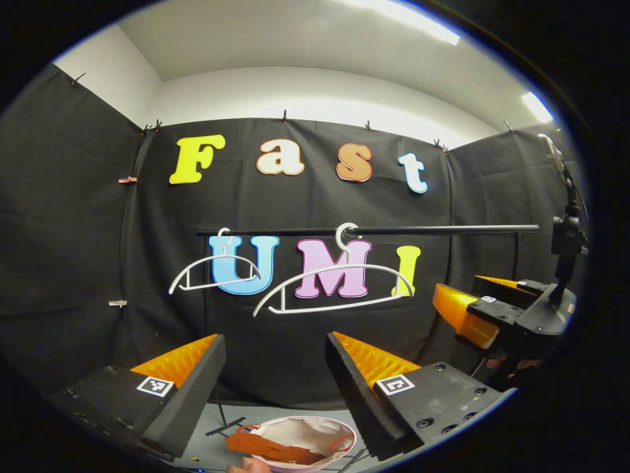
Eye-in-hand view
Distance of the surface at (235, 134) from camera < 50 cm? no
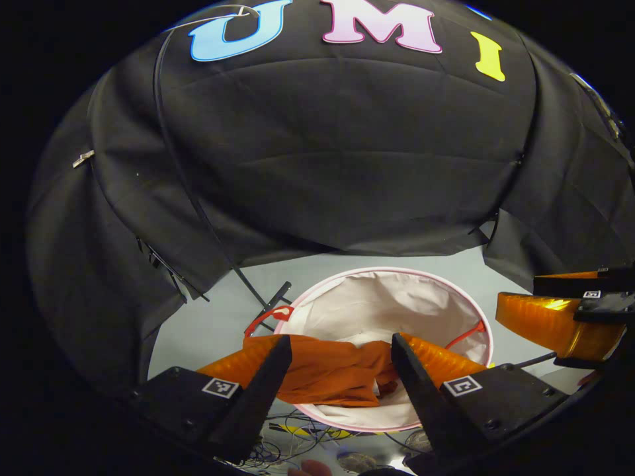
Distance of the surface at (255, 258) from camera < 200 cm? yes
